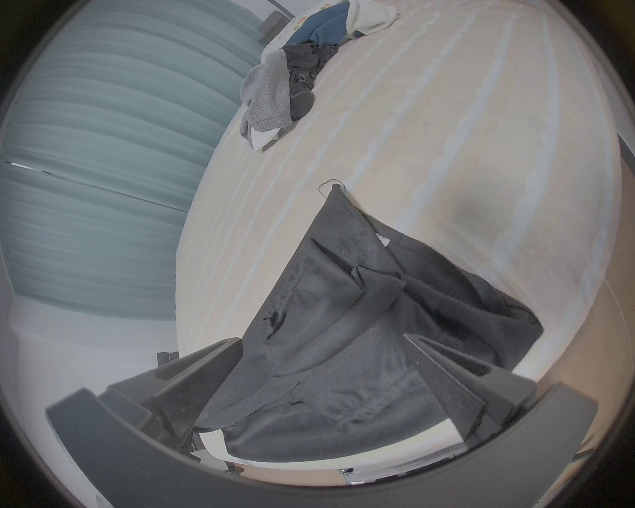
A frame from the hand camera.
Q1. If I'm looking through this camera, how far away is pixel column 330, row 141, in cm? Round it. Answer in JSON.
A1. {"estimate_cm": 21}

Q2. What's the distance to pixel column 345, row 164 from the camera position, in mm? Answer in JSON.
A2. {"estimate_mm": 188}

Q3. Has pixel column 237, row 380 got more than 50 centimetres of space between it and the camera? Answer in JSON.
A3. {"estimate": false}

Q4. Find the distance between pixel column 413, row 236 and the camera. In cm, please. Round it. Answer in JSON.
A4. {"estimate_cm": 13}

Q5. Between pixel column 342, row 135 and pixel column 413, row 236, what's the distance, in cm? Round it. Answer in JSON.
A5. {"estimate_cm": 17}

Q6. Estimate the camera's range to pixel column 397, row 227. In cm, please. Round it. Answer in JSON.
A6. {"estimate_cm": 14}

